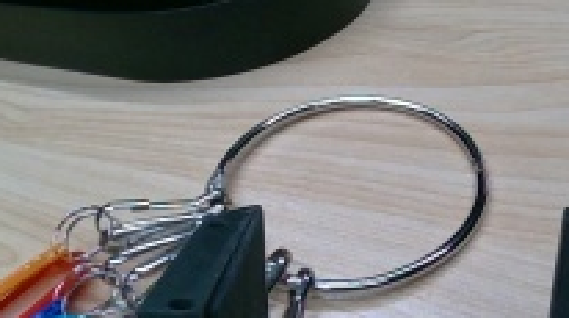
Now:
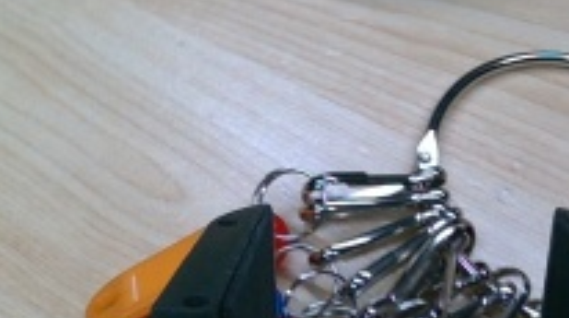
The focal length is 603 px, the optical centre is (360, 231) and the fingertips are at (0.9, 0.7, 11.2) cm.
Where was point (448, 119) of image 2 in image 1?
[244, 161]
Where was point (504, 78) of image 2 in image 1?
[296, 126]
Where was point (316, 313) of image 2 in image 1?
[97, 313]
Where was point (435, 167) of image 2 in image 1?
[217, 189]
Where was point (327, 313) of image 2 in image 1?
[107, 312]
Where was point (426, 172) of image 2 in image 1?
[210, 194]
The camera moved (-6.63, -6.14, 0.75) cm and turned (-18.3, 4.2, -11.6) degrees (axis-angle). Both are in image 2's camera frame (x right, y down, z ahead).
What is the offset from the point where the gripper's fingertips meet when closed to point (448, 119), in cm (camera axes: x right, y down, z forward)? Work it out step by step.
Same point in image 1: (244, 161)
Lens distortion: small
Without the rotation = (244, 161) rotated by (18.3, -4.2, 11.6) degrees = (223, -82)
Parallax in x = 223 - 448 = -225 px
Pixels from centre = 223 - 360 = -137 px
Depth = (focal length * move right - pixels from centre * move ahead) / parallax = (603 * (-6.63) - (-137) * 0.75) / (-225) = (-3997.89 - (-102.75)) / (-225) = -3895.14 / (-225) = 17.3 cm
Right of the camera = (x - centre x) * depth / focal length = (448 - 360) * 17.3 / 603 = 2.5 cm
Down from the camera = (y - centre y) * depth / focal length = (119 - 231) * 17.3 / 603 = -3.2 cm
Offset = (right, down, depth) - fingertips = (2.5, -3.2, 17.3) - (0.9, 0.7, 11.2) = (1.6, -3.9, 6.1) cm
Between the fingers? no
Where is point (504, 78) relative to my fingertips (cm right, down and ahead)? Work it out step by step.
Same point in image 1: (296, 126)
Lens distortion: small
Without the rotation = (296, 126) rotated by (18.3, -4.2, 11.6) degrees = (287, -111)
Parallax in x = 287 - 504 = -217 px
Pixels from centre = 287 - 360 = -73 px
Depth = (focal length * move right - pixels from centre * move ahead) / parallax = (603 * (-6.63) - (-73) * 0.75) / (-217) = (-3997.89 - (-54.75)) / (-217) = -3943.14 / (-217) = 18.2 cm
Right of the camera = (x - centre x) * depth / focal length = (504 - 360) * 18.2 / 603 = 4.3 cm
Down from the camera = (y - centre y) * depth / focal length = (78 - 231) * 18.2 / 603 = -4.6 cm
Offset = (right, down, depth) - fingertips = (4.3, -4.6, 18.2) - (0.9, 0.7, 11.2) = (3.4, -5.3, 7.0) cm
Between the fingers? no
